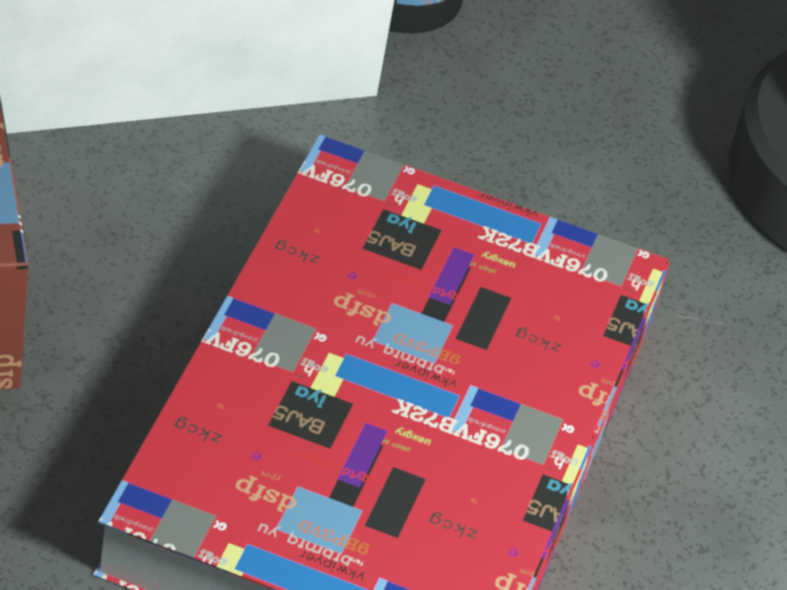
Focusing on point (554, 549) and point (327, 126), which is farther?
point (327, 126)

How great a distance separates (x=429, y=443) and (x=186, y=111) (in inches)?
7.67

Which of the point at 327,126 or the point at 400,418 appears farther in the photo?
the point at 327,126

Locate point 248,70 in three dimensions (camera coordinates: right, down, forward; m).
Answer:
(-0.054, -0.083, 1.078)

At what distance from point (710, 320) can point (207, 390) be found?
200 mm

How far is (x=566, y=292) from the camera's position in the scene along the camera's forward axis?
3.318 feet

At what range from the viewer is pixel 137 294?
3.355 feet

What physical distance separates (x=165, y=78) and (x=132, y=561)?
8.50 inches

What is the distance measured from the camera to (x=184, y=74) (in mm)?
1070

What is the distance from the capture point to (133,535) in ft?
3.005

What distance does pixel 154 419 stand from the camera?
3.234 ft

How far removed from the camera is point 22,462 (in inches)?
38.01

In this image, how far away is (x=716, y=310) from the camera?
1056 mm

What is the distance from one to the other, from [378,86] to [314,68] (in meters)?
0.030

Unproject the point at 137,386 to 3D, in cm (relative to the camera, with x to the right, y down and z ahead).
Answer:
(-8.7, 3.1, 99.4)

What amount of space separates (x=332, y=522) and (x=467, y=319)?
0.103m

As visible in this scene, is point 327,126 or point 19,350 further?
point 327,126

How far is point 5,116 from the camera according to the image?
1.060 m

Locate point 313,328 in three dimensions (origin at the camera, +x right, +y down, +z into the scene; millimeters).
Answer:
(-27, 11, 984)

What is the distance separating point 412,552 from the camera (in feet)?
3.038
